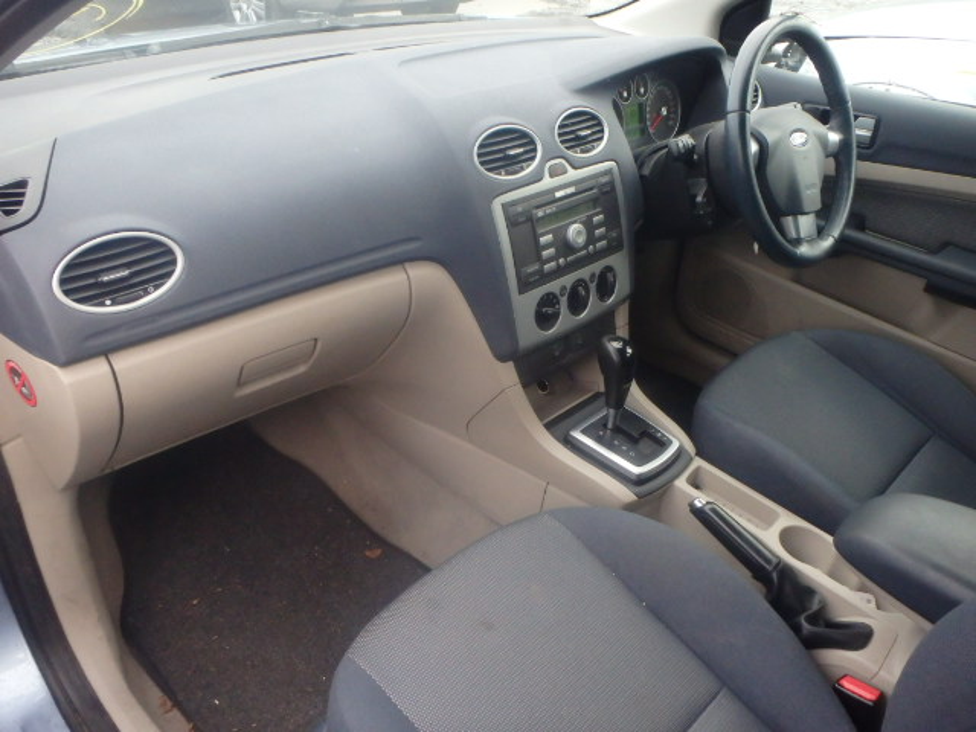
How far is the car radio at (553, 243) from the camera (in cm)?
109.7
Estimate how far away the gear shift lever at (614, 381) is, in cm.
111.8
